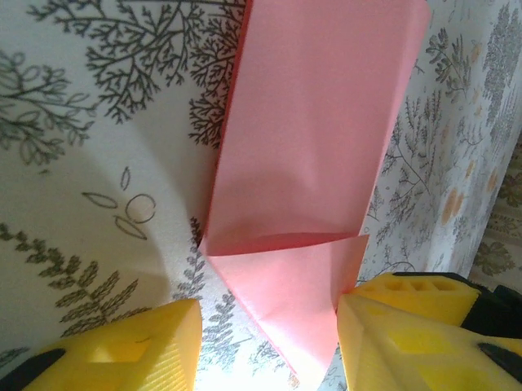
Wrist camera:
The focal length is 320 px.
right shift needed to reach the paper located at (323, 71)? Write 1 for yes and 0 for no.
1

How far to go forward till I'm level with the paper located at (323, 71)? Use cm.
The fingertips would draw level with the paper located at (323, 71) after a forward move of 4.0 centimetres.

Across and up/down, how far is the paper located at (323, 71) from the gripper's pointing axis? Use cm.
Aligning the claw with the paper located at (323, 71) in the gripper's frame takes 1.7 centimetres right and 6.3 centimetres up.

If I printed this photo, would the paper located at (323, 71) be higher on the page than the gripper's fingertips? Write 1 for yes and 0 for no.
1.

